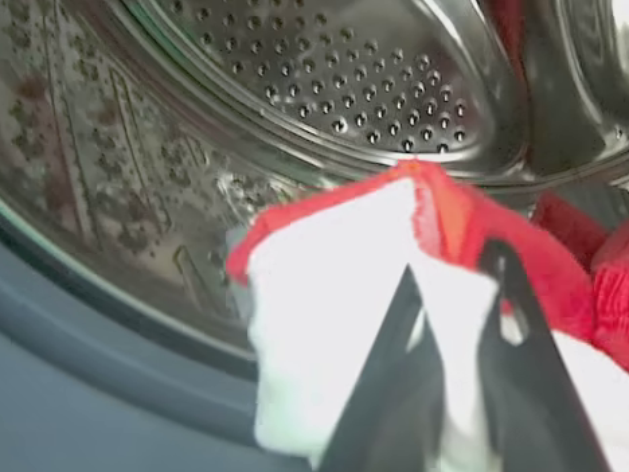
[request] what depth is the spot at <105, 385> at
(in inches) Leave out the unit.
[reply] 6.4
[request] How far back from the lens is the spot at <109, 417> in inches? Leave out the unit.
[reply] 6.1
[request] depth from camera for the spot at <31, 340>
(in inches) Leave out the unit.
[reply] 6.1
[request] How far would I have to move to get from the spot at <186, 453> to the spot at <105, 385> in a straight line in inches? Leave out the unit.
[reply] 0.9
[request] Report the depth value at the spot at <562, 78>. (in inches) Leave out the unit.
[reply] 15.4
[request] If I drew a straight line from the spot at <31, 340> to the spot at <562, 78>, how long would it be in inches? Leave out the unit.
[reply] 13.3
